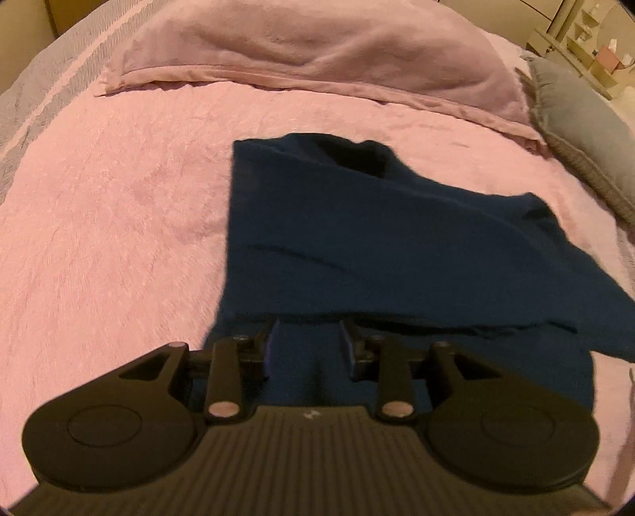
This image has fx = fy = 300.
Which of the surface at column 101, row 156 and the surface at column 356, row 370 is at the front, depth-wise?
the surface at column 356, row 370
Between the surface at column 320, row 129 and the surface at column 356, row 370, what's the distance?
~27.0 centimetres
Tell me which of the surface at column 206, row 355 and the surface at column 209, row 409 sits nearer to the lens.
the surface at column 209, row 409
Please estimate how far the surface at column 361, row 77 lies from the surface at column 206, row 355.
~39.1 centimetres
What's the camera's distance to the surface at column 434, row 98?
~36.2 centimetres
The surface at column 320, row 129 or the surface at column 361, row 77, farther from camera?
the surface at column 361, row 77
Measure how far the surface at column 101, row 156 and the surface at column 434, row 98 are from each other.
~43.5 centimetres
